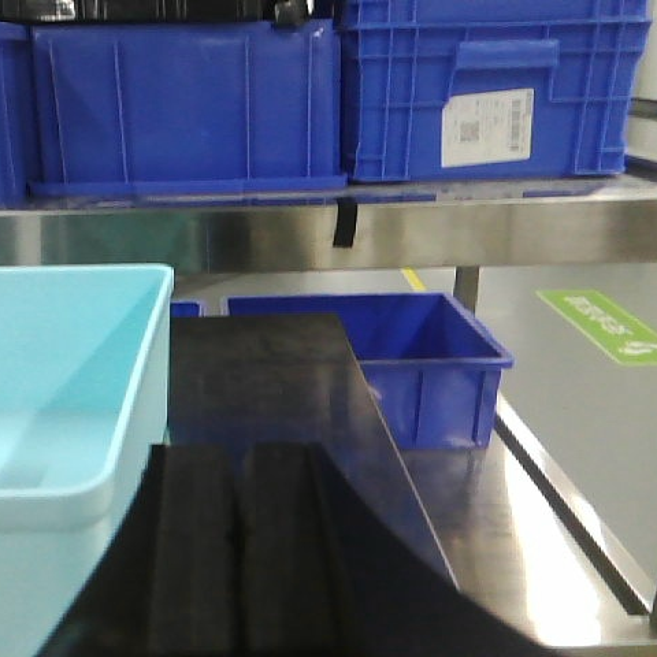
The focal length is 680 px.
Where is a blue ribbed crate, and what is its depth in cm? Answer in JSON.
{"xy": [470, 96], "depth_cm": 73.8}
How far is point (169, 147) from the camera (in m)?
0.742
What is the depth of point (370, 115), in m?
0.742
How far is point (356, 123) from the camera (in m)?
0.748
